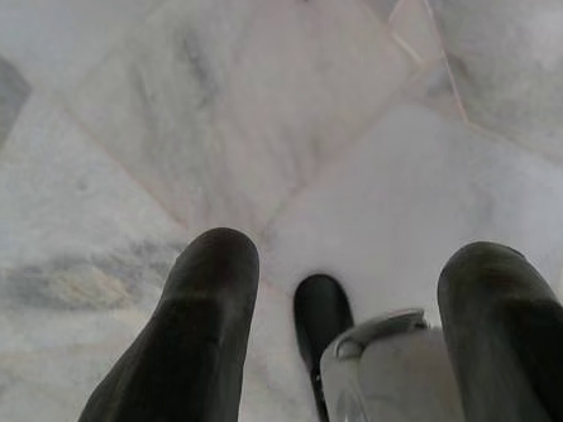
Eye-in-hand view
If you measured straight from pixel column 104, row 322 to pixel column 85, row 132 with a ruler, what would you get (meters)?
About 0.25 meters

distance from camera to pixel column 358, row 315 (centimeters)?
About 62 centimeters

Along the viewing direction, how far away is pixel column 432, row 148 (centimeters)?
About 63 centimeters

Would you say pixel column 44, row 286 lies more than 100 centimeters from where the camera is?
No

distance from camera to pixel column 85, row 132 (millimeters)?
About 690 millimeters

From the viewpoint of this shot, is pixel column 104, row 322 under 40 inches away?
Yes

